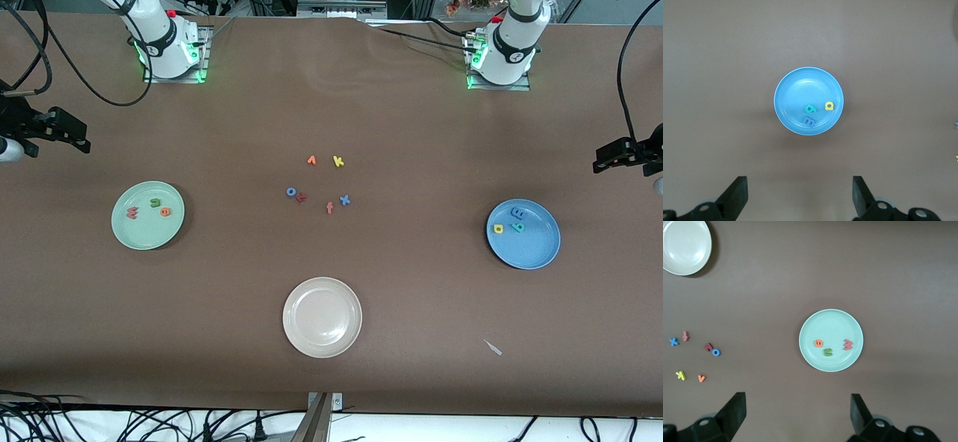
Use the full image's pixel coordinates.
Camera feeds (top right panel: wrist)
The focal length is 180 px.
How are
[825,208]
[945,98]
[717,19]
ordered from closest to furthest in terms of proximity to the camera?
[717,19], [945,98], [825,208]

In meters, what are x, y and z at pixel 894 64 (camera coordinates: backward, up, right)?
(-0.518, 0.140, 0.241)

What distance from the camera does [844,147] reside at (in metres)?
0.57

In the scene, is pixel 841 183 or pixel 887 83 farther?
pixel 841 183

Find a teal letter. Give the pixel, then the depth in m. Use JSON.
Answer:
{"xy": [809, 109], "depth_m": 0.531}

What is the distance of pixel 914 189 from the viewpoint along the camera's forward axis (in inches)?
23.81

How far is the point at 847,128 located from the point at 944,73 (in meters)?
0.33

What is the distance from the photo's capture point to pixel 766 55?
50.3 cm

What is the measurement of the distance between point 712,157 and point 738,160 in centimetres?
8.4

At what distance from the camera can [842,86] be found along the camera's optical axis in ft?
1.73

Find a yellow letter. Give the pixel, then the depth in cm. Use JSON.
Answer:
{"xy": [829, 106], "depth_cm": 53.0}

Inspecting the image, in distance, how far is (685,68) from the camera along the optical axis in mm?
505

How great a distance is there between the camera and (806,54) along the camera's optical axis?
50.6 cm

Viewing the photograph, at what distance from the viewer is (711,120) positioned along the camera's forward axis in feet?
1.76

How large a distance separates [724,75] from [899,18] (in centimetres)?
52.0

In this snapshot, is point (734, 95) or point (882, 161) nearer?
point (734, 95)

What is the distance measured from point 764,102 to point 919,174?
22.02 inches

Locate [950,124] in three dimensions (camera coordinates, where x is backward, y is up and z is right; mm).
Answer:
(-562, -40, 441)

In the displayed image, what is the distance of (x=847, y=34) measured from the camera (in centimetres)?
49.8

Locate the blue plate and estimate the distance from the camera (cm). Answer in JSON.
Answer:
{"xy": [797, 92], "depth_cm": 52.3}
